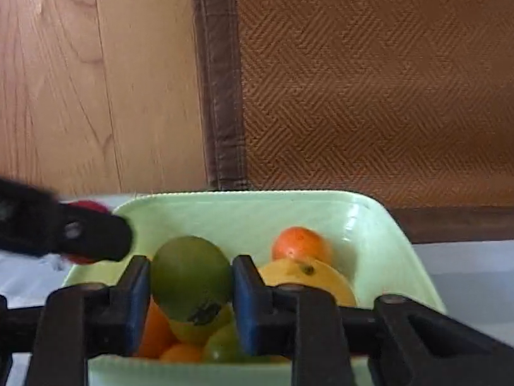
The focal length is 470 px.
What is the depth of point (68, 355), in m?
0.069
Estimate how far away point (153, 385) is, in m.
0.165
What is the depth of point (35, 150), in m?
0.481
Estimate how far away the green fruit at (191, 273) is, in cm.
15.1
